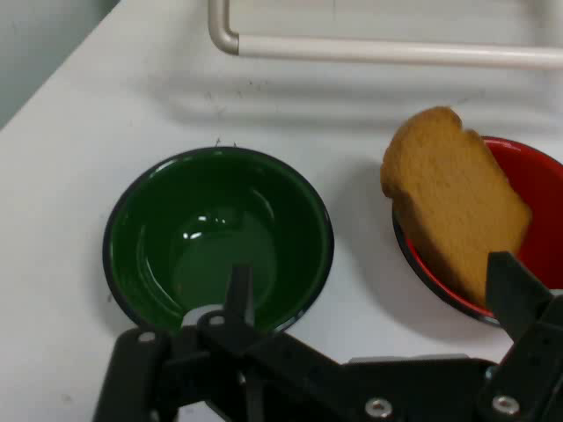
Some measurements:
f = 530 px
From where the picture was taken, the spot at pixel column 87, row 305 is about 388 mm away.
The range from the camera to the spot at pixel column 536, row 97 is 522 mm.
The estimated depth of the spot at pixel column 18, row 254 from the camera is 406 mm.
